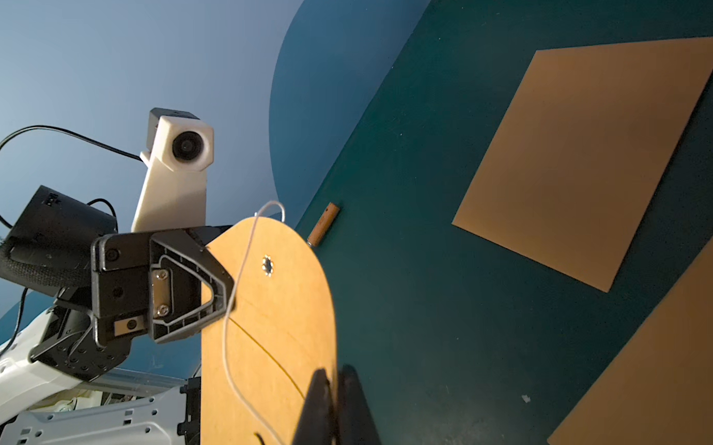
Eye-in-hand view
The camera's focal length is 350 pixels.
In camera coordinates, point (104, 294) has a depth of 19.7 centimetres.
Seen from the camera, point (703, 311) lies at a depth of 27.9 centimetres.
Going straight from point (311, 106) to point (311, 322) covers 63.5 centimetres.
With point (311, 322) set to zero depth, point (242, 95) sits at 52.0 centimetres.
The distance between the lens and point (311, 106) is 69.2 centimetres.
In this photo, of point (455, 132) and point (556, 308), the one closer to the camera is point (556, 308).
